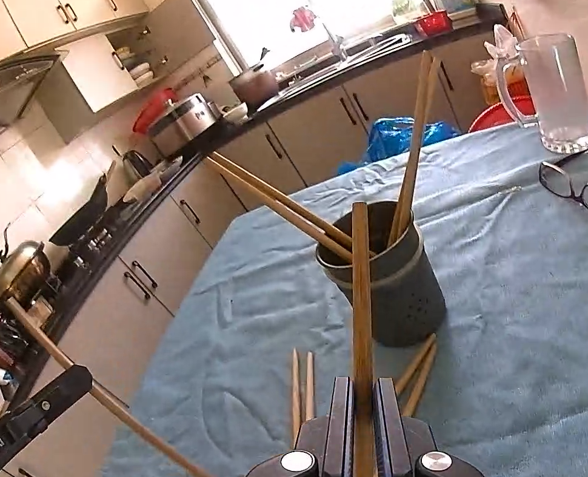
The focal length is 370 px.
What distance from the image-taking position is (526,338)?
23.4 centimetres

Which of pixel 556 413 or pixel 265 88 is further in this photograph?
pixel 265 88

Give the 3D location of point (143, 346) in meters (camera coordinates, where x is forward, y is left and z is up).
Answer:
(1.145, 0.516, -0.341)

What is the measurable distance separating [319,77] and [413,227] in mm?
1505

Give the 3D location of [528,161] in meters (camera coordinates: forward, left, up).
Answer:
(0.410, -0.298, 0.112)

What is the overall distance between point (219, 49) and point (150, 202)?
1.101 meters

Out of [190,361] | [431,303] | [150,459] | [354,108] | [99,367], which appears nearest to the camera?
[431,303]

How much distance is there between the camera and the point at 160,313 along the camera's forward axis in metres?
1.261

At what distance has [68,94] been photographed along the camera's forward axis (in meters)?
1.455

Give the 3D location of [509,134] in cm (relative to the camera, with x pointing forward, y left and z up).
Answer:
(48.8, -32.0, 17.2)

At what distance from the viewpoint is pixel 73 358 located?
913 mm

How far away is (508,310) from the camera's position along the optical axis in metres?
0.264

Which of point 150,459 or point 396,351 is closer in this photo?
point 396,351

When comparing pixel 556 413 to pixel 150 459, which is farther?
pixel 150 459

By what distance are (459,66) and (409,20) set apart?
615 mm

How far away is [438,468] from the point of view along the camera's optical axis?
0.061 m

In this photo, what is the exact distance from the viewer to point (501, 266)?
304 millimetres

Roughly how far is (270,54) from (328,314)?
1.866 m

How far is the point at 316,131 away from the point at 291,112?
13.7 cm

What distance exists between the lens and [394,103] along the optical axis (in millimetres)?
1394

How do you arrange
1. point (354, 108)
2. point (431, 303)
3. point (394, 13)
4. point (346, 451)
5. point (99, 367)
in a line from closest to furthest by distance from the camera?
point (346, 451)
point (431, 303)
point (99, 367)
point (354, 108)
point (394, 13)

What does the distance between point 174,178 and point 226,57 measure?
0.925m

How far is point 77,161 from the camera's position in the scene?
5.563 ft
